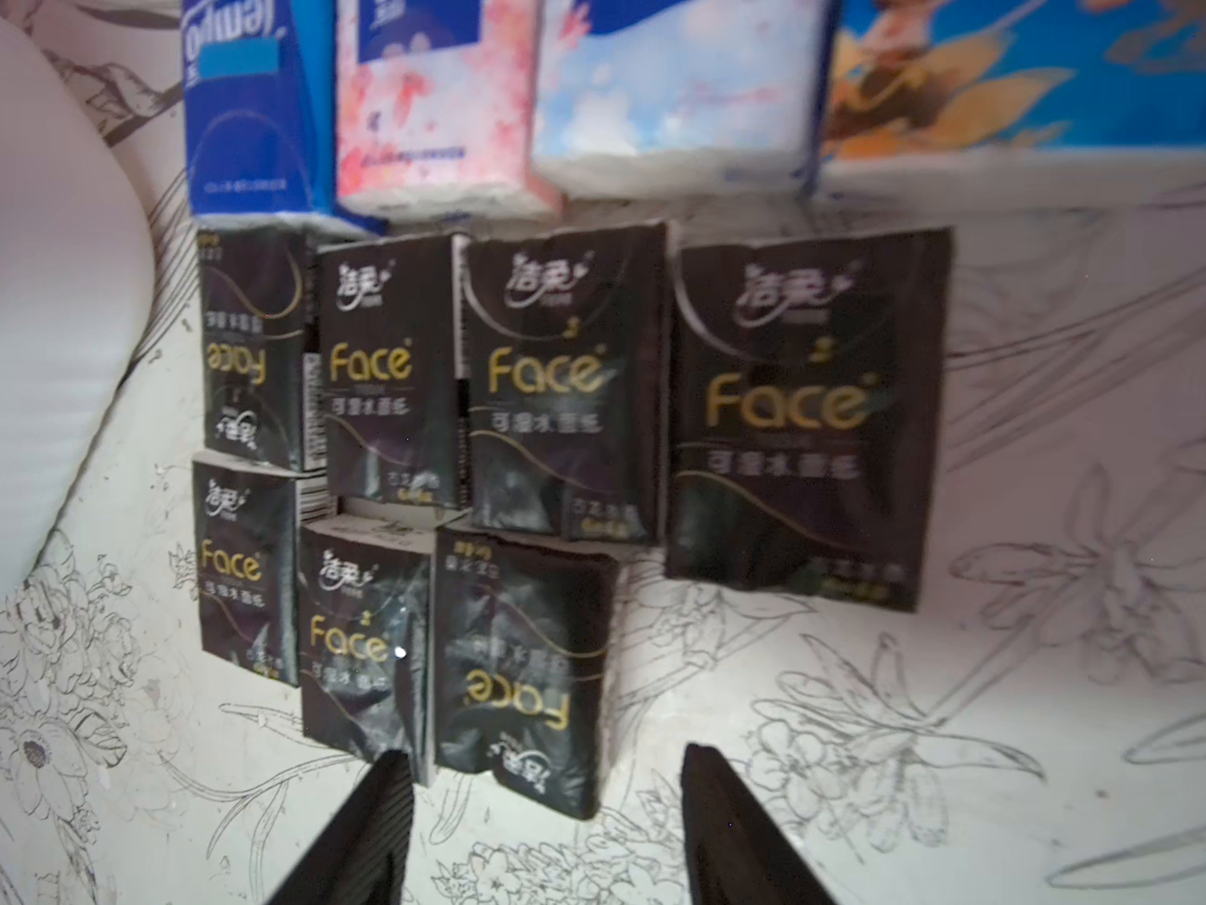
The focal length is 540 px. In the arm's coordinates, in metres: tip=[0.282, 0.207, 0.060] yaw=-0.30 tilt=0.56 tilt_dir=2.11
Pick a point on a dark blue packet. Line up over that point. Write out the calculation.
Dark blue packet: at (244, 125)
Spot straight below the gripper: (613, 691)
Error right in the image ≈ -0.094 m
Error up in the image ≈ 0.127 m
Image right, in the arm's axes = (cos(yaw), sin(yaw)) = (cos(-0.30), sin(-0.30)) = (0.955, -0.296)
Image up, in the arm's axes = (-sin(yaw), cos(yaw)) = (0.296, 0.955)
Move = error right × image right + error up × image up = -0.094 × (0.955, -0.296) + 0.127 × (0.296, 0.955) = (-0.052, 0.149) m
New position = tip + move = (0.282, 0.207) + (-0.052, 0.149) = (0.230, 0.356) m
Length of the move = √((-0.052)² + 0.149²) = 0.158 m
Already lined up (within 0.02 m)? 0.158 ≥ 0.02, so no
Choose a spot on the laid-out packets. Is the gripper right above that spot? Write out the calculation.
Laid-out packets: at (541, 376)
Spot straight below the gripper: (613, 691)
Error right in the image ≈ -0.016 m
Error up in the image ≈ 0.067 m
Image right, in the arm's axes = (cos(yaw), sin(yaw)) = (cos(-0.30), sin(-0.30)) = (0.955, -0.296)
Image up, in the arm's axes = (-sin(yaw), cos(yaw)) = (0.296, 0.955)
Move = error right × image right + error up × image up = -0.016 × (0.955, -0.296) + 0.067 × (0.296, 0.955) = (0.005, 0.069) m
New position = tip + move = (0.282, 0.207) + (0.005, 0.069) = (0.287, 0.276) m
Length of the move = √(0.005² + 0.069²) = 0.069 m
Lined up (within 0.02 m)? 0.069 ≥ 0.02, so no
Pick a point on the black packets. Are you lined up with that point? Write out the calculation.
Black packets: at (803, 410)
Spot straight below the gripper: (613, 691)
Error right in the image ≈ 0.036 m
Error up in the image ≈ 0.062 m
Image right, in the arm's axes = (cos(yaw), sin(yaw)) = (cos(-0.30), sin(-0.30)) = (0.955, -0.296)
Image up, in the arm's axes = (-sin(yaw), cos(yaw)) = (0.296, 0.955)
Move = error right × image right + error up × image up = 0.036 × (0.955, -0.296) + 0.062 × (0.296, 0.955) = (0.053, 0.049) m
New position = tip + move = (0.282, 0.207) + (0.053, 0.049) = (0.335, 0.256) m
Length of the move = √(0.053² + 0.049²) = 0.072 m
Lined up (within 0.02 m)? 0.072 ≥ 0.02, so no
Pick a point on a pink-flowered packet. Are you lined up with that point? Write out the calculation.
Pink-flowered packet: at (436, 125)
Spot straight below the gripper: (613, 691)
Error right in the image ≈ -0.037 m
Error up in the image ≈ 0.117 m
Image right, in the arm's axes = (cos(yaw), sin(yaw)) = (cos(-0.30), sin(-0.30)) = (0.955, -0.296)
Image up, in the arm's axes = (-sin(yaw), cos(yaw)) = (0.296, 0.955)
Move = error right × image right + error up × image up = -0.037 × (0.955, -0.296) + 0.117 × (0.296, 0.955) = (-0.001, 0.123) m
New position = tip + move = (0.282, 0.207) + (-0.001, 0.123) = (0.281, 0.330) m
Length of the move = √((-0.001)² + 0.123²) = 0.123 m
Lined up (within 0.02 m)? 0.123 ≥ 0.02, so no
